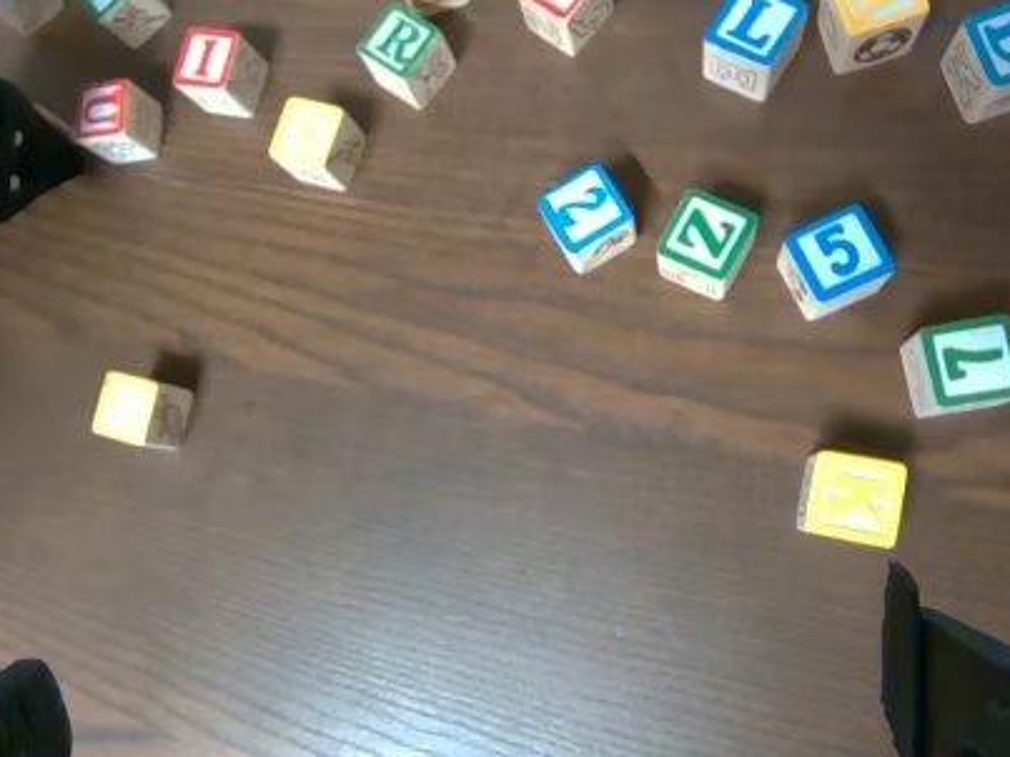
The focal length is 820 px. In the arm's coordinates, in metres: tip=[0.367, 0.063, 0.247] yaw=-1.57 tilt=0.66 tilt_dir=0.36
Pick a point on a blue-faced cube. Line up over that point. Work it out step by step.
Blue-faced cube: pixel (753, 36)
Going straight down, the gripper lands at: (614, 597)
Error right in the image ≈ 0.065 m
Error up in the image ≈ 0.220 m
Image right, in the arm's axes = (cos(yaw), sin(yaw)) = (cos(-1.57), sin(-1.57)) = (0.001, -1.000)
Image up, in the arm's axes = (-sin(yaw), cos(yaw)) = (1.000, 0.001)
Move = error right × image right + error up × image up = 0.065 × (0.001, -1.000) + 0.220 × (1.000, 0.001) = (0.220, -0.065) m
Goal = tip + move = (0.367, 0.063) + (0.220, -0.065) = (0.587, -0.002) m
Distance to move = √(0.220² + (-0.065)²) = 0.229 m
Already lined up (within 0.02 m)? 0.229 ≥ 0.02, so no
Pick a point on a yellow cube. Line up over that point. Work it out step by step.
Yellow cube: pixel (853, 485)
Going straight down, the gripper lands at: (614, 597)
Error right in the image ≈ 0.089 m
Error up in the image ≈ 0.042 m
Image right, in the arm's axes = (cos(yaw), sin(yaw)) = (cos(-1.57), sin(-1.57)) = (0.001, -1.000)
Image up, in the arm's axes = (-sin(yaw), cos(yaw)) = (1.000, 0.001)
Move = error right × image right + error up × image up = 0.089 × (0.001, -1.000) + 0.042 × (1.000, 0.001) = (0.042, -0.089) m
Goal = tip + move = (0.367, 0.063) + (0.042, -0.089) = (0.409, -0.026) m
Distance to move = √(0.042² + (-0.089)²) = 0.098 m
Already lined up (within 0.02 m)? 0.098 ≥ 0.02, so no
